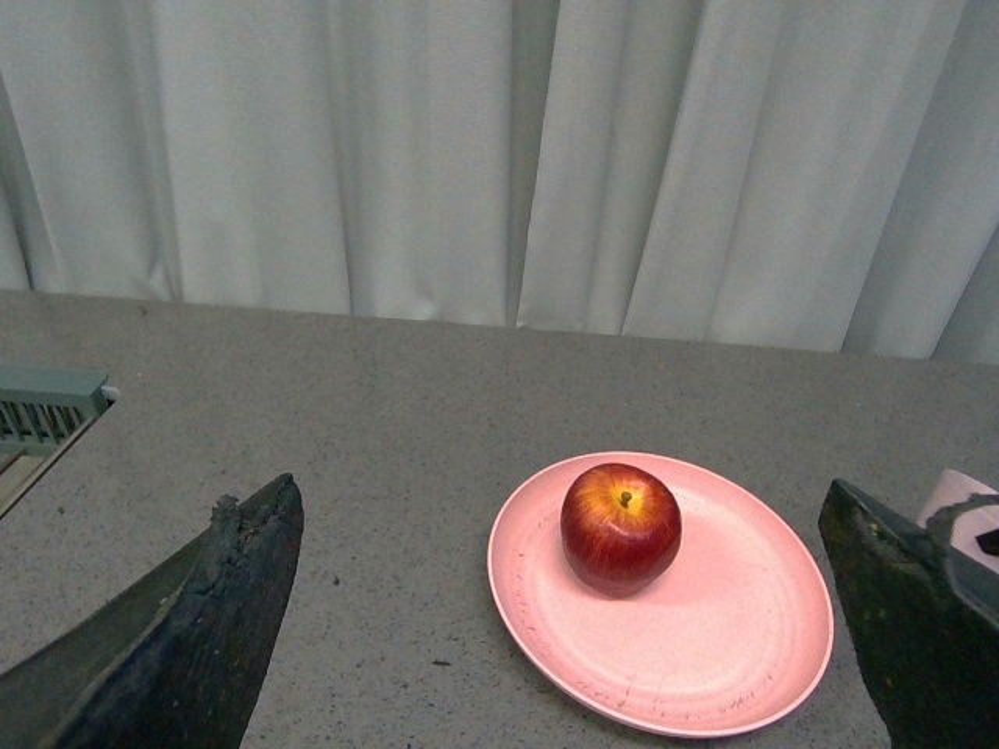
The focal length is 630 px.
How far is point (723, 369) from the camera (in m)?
0.69
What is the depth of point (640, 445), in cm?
57.0
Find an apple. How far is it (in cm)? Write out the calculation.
Position in the image: (622, 526)
Edges: (572, 482), (663, 572)
Size in the image = √((663 - 572)² + (572 - 482)²) = 128 px
Physical size ≈ 8.0 cm
Distance = focal length × physical size / size in the image = 630 × 8.0 / 128 = 39.4 cm
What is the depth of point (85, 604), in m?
0.40
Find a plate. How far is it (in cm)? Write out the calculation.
Position in the image: (720, 648)
Edges: (498, 514), (821, 675)
Size in the image = √((821 - 498)² + (675 - 514)²) = 361 px
Physical size ≈ 22.2 cm
Distance = focal length × physical size / size in the image = 630 × 22.2 / 361 = 38.7 cm
